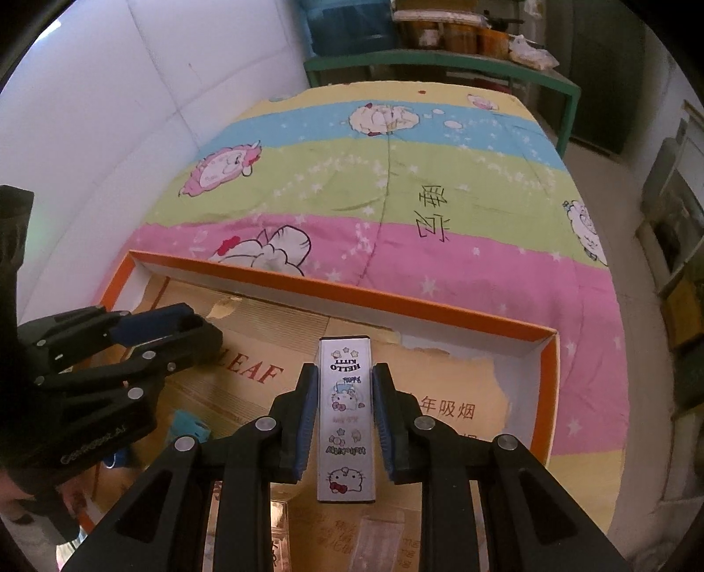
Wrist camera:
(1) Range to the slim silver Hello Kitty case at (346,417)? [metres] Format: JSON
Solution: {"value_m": 0.110}
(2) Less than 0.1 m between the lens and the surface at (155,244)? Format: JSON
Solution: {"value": false}
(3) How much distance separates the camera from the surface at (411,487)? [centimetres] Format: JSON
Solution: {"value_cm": 9.9}
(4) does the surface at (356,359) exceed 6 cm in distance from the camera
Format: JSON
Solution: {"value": true}
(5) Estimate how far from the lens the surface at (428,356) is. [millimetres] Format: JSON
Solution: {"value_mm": 129}
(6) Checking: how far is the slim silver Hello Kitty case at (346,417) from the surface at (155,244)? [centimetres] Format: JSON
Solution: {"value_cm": 25.2}
